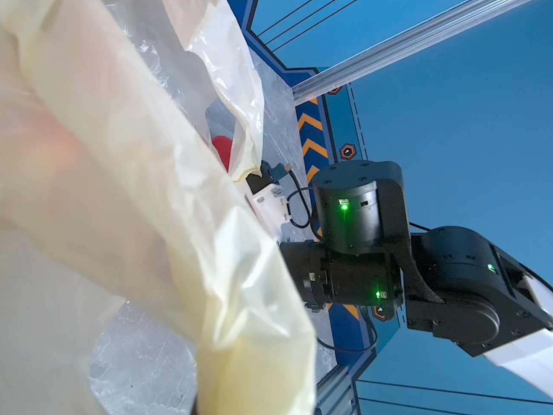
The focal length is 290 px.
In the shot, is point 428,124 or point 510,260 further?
point 428,124

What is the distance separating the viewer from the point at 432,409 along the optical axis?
28.10 inches

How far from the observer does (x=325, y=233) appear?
26.3cm

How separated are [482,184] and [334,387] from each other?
0.529m

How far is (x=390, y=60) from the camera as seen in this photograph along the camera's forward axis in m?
0.807

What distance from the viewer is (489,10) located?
0.712 metres

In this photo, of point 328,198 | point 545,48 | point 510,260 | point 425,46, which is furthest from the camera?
point 425,46

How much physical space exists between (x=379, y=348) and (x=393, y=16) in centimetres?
74.7

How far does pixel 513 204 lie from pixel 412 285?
0.576 m

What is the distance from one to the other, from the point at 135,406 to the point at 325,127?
0.791 metres

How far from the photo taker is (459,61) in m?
0.751

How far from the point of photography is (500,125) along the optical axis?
0.707m

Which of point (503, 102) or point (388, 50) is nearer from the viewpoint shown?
point (503, 102)

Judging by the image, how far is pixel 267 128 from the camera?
66.6 cm

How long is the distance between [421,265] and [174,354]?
0.271 m

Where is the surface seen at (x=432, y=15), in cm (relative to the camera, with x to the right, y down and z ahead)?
(36.5, -43.2, 73.9)

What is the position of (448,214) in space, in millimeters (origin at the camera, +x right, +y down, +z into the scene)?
(381, 12, 735)

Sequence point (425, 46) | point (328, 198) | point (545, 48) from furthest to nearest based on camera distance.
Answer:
point (425, 46) > point (545, 48) > point (328, 198)

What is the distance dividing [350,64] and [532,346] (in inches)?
29.61

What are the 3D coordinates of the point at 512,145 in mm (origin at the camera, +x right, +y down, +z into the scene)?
(486, -125, 696)

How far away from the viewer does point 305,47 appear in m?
0.754

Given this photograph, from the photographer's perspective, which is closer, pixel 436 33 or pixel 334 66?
pixel 436 33

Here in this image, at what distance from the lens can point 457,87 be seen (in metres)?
0.749
